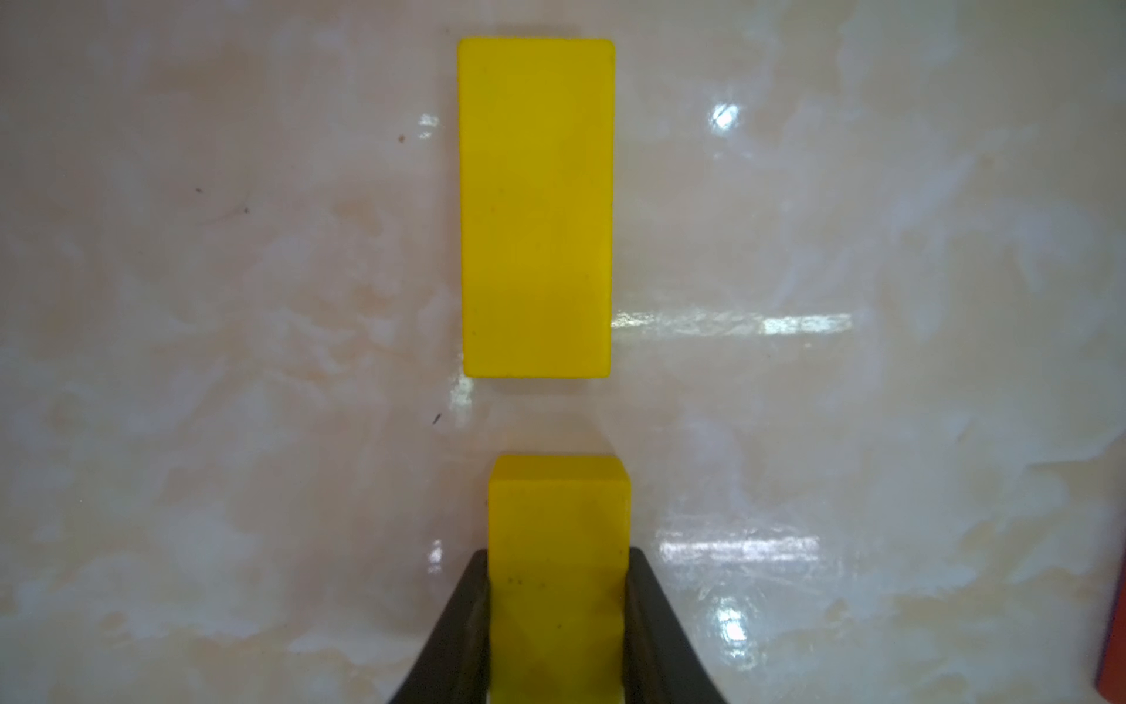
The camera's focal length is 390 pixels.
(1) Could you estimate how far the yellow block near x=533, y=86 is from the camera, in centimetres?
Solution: 7.3 centimetres
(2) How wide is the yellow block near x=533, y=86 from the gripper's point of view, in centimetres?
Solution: 2.9 centimetres
